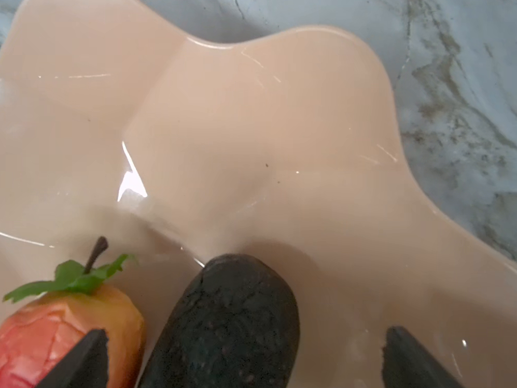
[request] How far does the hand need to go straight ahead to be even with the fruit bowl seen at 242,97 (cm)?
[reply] 6.4 centimeters
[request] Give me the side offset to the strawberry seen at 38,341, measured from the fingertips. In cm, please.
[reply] Left: 6.2 centimeters
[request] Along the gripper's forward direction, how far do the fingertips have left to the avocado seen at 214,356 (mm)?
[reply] 6 millimeters
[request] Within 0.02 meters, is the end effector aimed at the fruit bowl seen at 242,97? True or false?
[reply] False
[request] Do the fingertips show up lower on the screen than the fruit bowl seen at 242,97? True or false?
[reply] True
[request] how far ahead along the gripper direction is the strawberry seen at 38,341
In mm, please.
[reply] 8 millimeters
